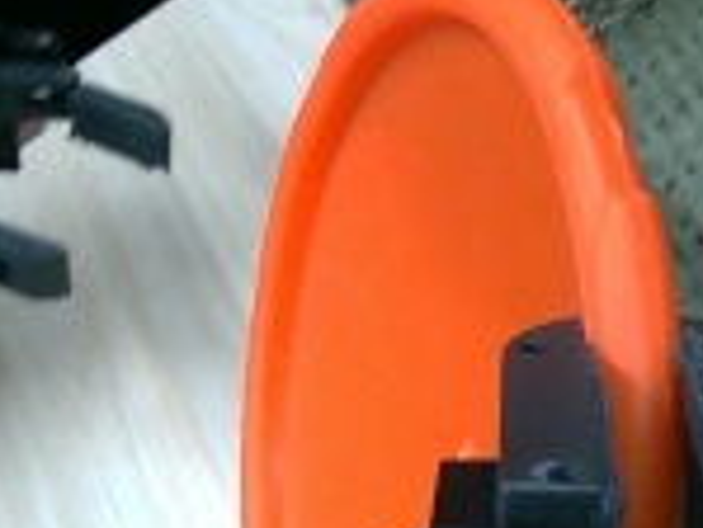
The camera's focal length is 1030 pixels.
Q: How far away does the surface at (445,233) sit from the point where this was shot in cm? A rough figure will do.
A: 19
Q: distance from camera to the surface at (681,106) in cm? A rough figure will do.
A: 40
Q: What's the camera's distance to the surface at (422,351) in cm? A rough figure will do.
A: 21
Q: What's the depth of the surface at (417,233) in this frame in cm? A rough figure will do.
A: 20
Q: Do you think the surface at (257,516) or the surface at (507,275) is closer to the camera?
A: surface at (507,275)
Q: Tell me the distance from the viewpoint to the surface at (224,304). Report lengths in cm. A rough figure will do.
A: 46
